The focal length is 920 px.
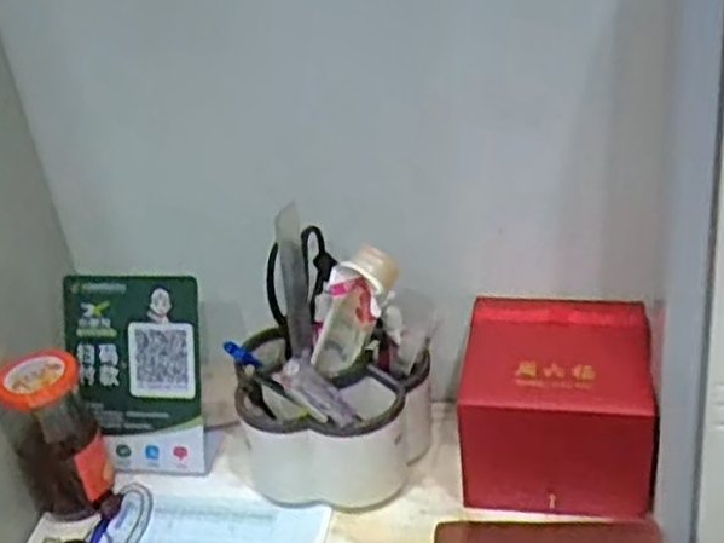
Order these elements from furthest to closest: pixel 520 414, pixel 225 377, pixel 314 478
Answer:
pixel 225 377 > pixel 314 478 > pixel 520 414

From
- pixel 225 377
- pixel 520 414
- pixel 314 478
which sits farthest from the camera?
pixel 225 377

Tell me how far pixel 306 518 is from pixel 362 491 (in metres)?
0.05

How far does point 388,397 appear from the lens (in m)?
0.67

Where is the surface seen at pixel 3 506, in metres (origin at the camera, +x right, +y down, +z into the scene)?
(-0.268, 0.175, 0.689)

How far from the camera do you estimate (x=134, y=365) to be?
715 millimetres

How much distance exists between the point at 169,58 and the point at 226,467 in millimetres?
321

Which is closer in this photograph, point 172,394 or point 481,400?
point 481,400

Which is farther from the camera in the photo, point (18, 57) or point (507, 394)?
point (18, 57)

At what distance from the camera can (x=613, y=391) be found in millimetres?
616

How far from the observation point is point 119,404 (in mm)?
723

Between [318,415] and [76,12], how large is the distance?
0.35 meters

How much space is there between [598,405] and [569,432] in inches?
1.11

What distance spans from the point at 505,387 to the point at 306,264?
170 mm

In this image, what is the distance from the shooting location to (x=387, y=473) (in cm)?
68.2

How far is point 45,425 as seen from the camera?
655 millimetres

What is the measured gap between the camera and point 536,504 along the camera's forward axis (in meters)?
0.66

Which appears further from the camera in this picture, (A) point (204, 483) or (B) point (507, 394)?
(A) point (204, 483)

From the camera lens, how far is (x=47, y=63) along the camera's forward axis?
715 millimetres

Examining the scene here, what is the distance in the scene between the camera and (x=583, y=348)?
0.65 meters

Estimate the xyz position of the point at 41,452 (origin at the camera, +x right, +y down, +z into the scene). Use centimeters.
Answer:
(-23.0, 13.0, 66.2)

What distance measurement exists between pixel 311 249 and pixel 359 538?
213 millimetres

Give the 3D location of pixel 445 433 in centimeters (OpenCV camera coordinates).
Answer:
(6.6, 12.9, 73.1)
